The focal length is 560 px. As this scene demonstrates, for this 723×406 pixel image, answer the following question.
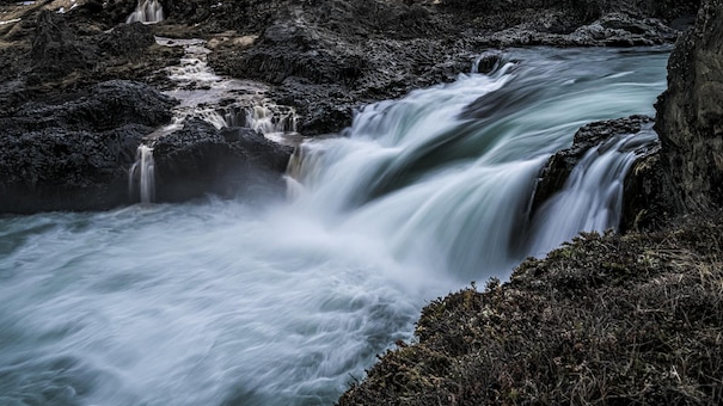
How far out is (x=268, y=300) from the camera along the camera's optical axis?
813cm

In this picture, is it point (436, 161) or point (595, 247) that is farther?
point (436, 161)

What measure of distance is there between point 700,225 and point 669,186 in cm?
181

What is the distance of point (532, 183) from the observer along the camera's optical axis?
337 inches

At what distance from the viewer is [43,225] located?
11392 mm

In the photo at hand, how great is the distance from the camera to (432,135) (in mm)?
12407

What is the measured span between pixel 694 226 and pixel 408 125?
9.03 m

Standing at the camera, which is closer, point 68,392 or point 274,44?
point 68,392

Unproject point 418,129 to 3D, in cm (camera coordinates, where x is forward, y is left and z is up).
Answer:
(1294, -132, 169)

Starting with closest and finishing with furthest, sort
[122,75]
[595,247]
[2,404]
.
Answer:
[595,247] < [2,404] < [122,75]

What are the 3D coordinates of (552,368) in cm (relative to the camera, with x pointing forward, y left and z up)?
(309, -105, -91)

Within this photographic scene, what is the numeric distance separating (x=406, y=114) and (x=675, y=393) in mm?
11258

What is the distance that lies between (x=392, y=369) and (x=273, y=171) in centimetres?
868

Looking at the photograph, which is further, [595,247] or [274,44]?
[274,44]

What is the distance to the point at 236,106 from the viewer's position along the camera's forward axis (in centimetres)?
1435

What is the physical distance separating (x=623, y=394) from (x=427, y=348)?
1459mm

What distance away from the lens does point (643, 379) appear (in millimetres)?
2811

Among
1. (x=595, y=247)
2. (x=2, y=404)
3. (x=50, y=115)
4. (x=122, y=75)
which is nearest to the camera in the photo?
(x=595, y=247)

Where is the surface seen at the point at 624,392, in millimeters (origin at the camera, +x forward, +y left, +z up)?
(2780, -1298, -935)

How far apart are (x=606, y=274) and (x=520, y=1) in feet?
65.2

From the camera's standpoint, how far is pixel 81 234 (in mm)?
10950

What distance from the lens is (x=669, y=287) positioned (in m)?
3.62

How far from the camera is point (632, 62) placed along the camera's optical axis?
1471 cm
